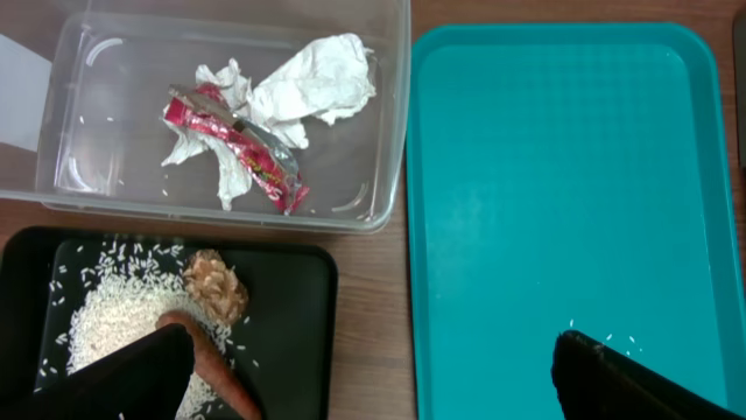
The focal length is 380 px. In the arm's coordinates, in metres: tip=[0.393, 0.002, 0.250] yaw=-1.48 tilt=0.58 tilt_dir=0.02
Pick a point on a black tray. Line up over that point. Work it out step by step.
Black tray: pixel (286, 273)
Where the gripper would land: (360, 282)
Offset right in the image ≈ -0.067 m
Offset up in the image ≈ 0.008 m
Image right, in the arm's axes = (cos(yaw), sin(yaw)) = (cos(-1.48), sin(-1.48)) = (0.091, -0.996)
Image up, in the arm's axes = (-sin(yaw), cos(yaw)) = (0.996, 0.091)
Move = offset right × image right + offset up × image up = -0.067 × (0.091, -0.996) + 0.008 × (0.996, 0.091) = (0.002, 0.067) m
Goal = tip + move = (0.393, 0.002) + (0.002, 0.067) = (0.395, 0.069) m
Distance to move = √(0.002² + 0.067²) = 0.067 m
Lined up to begin with (within 0.02 m)? 0.067 ≥ 0.02, so no
